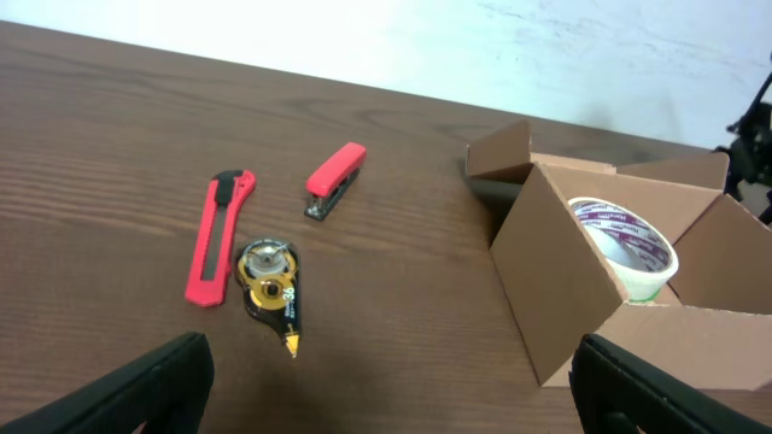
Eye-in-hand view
If the white roll tows the red cutter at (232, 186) behind it, which way is the pair heading in the image, right or left?
A. right
B. left
A
Would cropping away the right half of this picture keep the red cutter in view?
A. yes
B. no
A
If something struck the white roll on its right as seen in the photo, would the white roll move toward the middle or the edge of the frame?
A. the edge
B. the middle
B
Where should a robot be, right or left of the box at (697, 330), to pull it away from the side edge of the picture it's nearest?
A. right
B. left
B
